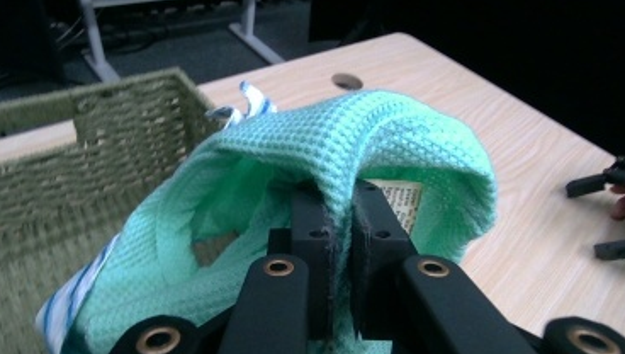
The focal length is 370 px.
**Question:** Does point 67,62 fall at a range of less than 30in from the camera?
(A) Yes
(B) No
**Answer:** B

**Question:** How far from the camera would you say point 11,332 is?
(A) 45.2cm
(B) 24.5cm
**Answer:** B

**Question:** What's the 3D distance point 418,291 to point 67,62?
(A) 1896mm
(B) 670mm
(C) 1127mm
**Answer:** A

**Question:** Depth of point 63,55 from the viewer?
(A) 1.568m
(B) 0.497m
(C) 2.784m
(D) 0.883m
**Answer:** A

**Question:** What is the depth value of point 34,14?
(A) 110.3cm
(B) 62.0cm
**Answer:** A

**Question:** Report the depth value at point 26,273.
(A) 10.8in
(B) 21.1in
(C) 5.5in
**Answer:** A

